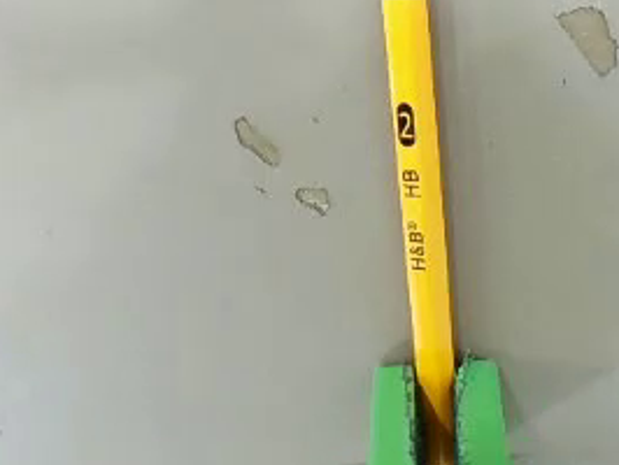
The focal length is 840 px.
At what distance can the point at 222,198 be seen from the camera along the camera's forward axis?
0.148 metres

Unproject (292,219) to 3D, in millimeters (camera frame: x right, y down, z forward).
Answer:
(-3, -2, 148)

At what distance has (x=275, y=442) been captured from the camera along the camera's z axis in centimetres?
16.9

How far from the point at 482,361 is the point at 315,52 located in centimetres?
6.2

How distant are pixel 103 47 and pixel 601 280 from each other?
0.317 ft

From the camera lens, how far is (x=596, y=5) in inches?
4.94

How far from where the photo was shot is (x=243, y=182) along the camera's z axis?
0.146 metres

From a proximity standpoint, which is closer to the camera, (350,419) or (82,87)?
(82,87)

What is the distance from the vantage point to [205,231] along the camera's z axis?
0.496 ft

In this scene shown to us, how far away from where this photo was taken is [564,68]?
0.428 ft

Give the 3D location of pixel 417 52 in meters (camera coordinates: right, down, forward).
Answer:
(0.017, -0.028, 0.128)

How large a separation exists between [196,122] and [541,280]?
0.066 m

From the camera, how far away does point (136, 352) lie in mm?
164

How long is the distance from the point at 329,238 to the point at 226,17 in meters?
0.042

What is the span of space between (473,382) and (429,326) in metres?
0.012

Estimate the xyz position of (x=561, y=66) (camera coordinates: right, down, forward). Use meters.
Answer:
(0.041, -0.027, 0.130)

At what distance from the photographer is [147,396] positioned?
16.8cm

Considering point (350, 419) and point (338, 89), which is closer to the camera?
point (338, 89)

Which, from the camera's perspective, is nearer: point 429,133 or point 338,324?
point 429,133

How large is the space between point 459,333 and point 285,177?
0.043 m

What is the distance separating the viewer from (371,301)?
0.152 m
